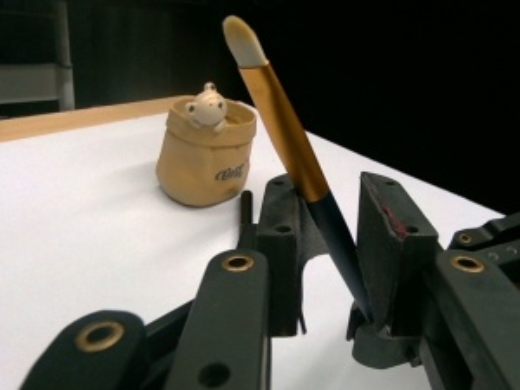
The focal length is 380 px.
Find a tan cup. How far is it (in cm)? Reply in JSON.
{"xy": [201, 169], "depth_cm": 31.2}
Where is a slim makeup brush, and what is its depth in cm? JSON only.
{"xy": [309, 182], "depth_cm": 10.2}
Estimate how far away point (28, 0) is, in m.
1.416
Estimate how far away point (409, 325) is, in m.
0.078
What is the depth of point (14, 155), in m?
0.346
